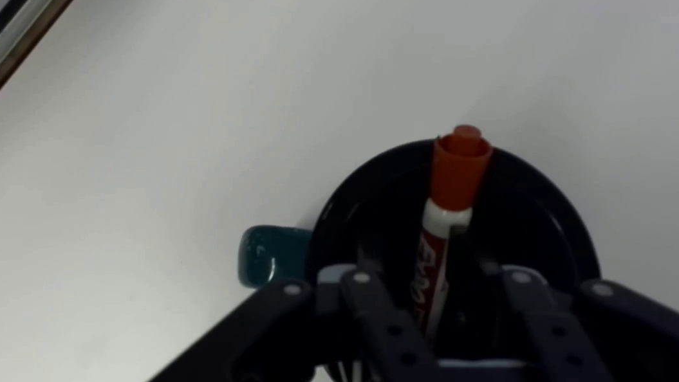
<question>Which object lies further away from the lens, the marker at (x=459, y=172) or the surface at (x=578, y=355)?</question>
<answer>The marker at (x=459, y=172).</answer>
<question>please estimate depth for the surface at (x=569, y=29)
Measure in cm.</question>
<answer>The surface at (x=569, y=29) sits about 28.5 cm away.</answer>
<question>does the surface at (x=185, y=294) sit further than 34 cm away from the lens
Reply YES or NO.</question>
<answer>NO.</answer>
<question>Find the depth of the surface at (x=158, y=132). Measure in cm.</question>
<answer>Estimated at 26.7 cm.</answer>
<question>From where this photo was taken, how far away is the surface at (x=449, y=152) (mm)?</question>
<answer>About 162 mm from the camera.</answer>
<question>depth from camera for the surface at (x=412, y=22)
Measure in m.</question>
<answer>Somewhere near 0.285 m.</answer>
